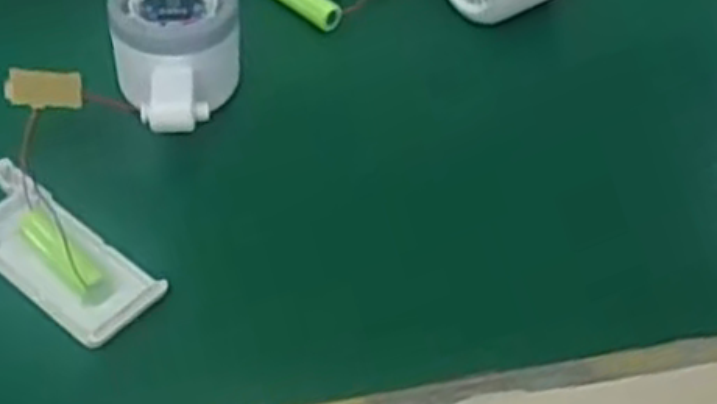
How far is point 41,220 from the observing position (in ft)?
1.40

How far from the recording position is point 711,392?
1.285ft

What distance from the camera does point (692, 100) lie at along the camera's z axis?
1694 mm

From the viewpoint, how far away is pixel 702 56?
66.62 inches

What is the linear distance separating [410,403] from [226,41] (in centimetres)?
19.7

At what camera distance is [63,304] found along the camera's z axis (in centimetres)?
41.8

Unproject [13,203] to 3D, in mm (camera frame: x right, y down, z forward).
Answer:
(-147, 1, 438)

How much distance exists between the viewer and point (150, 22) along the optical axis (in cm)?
47.0

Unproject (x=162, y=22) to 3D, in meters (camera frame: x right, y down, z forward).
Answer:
(-0.089, -0.081, 0.472)

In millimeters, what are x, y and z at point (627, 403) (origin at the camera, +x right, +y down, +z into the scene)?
(96, 73, 387)

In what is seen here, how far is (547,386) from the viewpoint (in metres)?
0.40

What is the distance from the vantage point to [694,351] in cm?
41.5

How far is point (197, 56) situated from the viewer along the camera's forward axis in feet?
1.55
